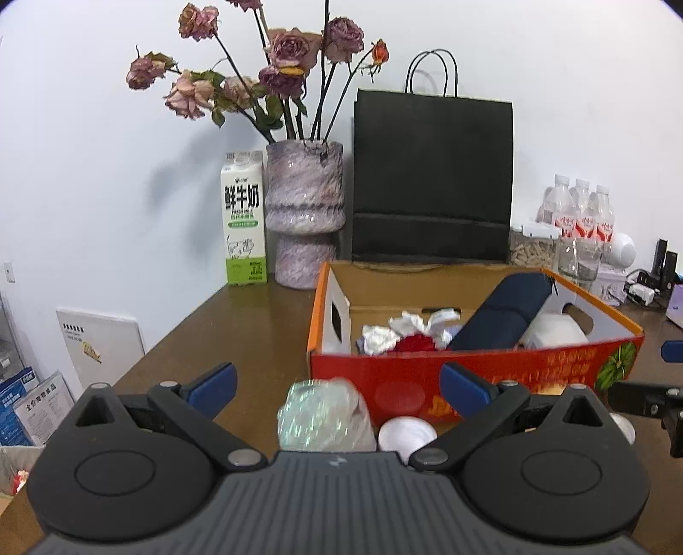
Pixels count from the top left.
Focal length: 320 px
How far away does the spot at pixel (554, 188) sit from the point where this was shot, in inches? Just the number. 19.9
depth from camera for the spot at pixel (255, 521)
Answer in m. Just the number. 0.040
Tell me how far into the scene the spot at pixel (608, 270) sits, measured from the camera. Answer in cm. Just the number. 45.3
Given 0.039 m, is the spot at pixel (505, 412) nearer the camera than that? No.
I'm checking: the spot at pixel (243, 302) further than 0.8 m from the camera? No.
